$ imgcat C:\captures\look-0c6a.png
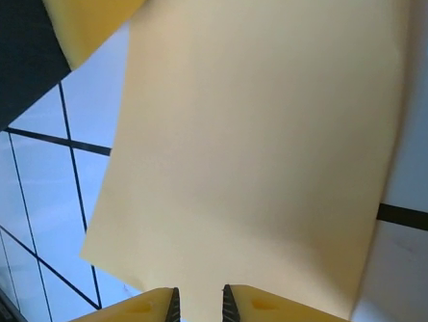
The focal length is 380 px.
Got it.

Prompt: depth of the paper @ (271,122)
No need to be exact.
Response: Around 4 in.

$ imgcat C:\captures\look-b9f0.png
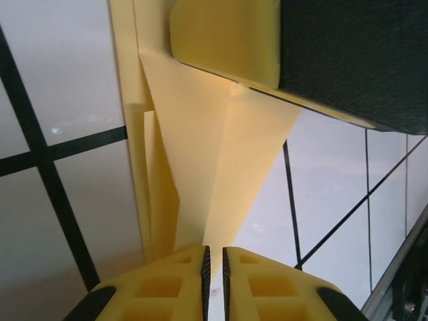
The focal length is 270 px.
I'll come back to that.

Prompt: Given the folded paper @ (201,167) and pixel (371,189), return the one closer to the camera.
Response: That's the folded paper @ (201,167).

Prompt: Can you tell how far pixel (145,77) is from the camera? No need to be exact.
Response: About 3 in.

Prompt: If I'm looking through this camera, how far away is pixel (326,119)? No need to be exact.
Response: 6 in.

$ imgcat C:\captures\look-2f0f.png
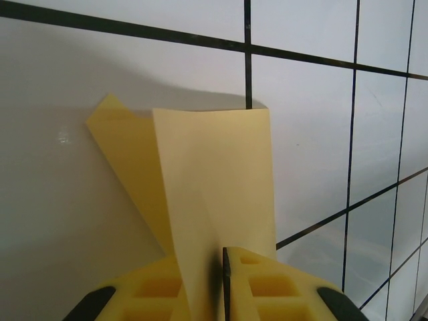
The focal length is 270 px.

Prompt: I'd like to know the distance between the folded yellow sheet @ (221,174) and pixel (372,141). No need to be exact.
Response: 6 in or so.

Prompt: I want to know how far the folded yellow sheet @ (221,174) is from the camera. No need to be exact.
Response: Estimated at 4 in.

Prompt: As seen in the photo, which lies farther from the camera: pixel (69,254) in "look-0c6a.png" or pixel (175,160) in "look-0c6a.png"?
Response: Pixel (69,254) in "look-0c6a.png" is the farther one.

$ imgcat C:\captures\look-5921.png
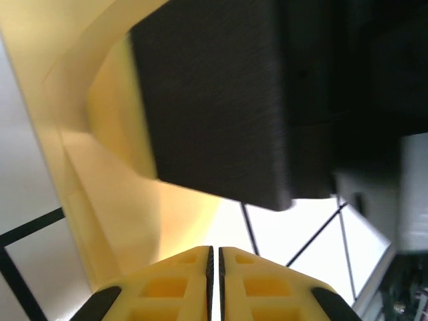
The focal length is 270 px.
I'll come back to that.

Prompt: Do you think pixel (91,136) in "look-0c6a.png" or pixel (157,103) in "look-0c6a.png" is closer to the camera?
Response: Pixel (157,103) in "look-0c6a.png" is nearer.

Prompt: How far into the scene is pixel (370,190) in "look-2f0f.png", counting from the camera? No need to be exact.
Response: It's roughly 8 in from the lens.

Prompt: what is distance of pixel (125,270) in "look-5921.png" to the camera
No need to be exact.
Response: Around 4 in.

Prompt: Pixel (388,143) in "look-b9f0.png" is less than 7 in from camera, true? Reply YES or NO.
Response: NO

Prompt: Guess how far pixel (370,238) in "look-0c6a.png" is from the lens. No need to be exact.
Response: Around 3 in.

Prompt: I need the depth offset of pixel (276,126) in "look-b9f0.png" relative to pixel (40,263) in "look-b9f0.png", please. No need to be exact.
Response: 2 in more distance.

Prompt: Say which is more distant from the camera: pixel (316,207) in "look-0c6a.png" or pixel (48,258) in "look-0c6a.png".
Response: My answer is pixel (48,258) in "look-0c6a.png".

